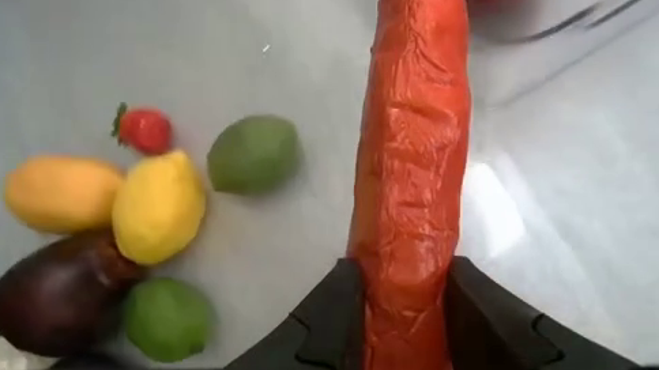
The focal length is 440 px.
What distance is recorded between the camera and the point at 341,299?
80mm

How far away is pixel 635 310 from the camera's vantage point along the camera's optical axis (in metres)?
0.229

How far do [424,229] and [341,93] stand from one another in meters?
0.212

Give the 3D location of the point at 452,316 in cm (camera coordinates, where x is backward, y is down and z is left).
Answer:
(-8.7, 2.7, -2.5)

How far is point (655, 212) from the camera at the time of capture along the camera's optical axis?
0.235 m

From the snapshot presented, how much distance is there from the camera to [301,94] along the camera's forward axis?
0.300 meters

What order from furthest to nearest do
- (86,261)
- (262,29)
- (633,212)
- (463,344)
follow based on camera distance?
(262,29), (86,261), (633,212), (463,344)

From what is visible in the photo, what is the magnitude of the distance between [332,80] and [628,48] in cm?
18.2

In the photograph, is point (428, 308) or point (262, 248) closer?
point (428, 308)

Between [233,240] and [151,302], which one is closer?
[151,302]

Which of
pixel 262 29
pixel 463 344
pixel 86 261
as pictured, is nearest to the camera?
pixel 463 344

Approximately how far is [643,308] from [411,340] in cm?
21.2

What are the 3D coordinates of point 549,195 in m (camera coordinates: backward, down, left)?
(-0.251, 0.006, -0.130)

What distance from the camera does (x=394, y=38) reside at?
0.103 m

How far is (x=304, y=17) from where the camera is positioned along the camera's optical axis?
310mm

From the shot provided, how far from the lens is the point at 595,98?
0.833ft

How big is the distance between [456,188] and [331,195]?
186 millimetres

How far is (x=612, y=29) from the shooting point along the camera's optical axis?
10.17 inches

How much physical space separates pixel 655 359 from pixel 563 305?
0.178 feet

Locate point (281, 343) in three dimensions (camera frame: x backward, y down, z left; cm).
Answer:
(-6.5, 2.4, 0.7)

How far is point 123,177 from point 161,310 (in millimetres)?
96

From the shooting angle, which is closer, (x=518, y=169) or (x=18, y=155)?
(x=518, y=169)

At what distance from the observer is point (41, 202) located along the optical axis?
274mm
